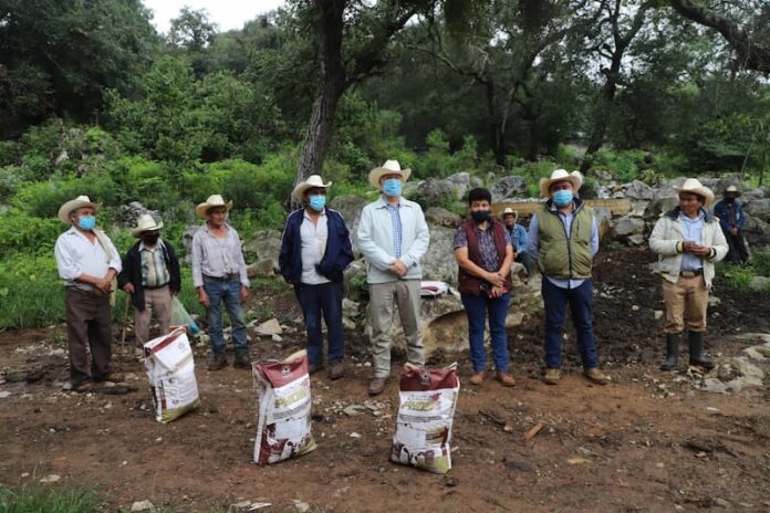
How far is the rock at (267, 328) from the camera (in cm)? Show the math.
Edges: (254, 331), (280, 325)
Actual size: about 34.4 cm
Size in the image = sqrt((280 - 254)^2 + (331 - 325)^2) = 27 px
Focal length: about 560 px
Depth = focal length * actual size / size in the image = 560 * 34.4 / 27 = 713.5 cm
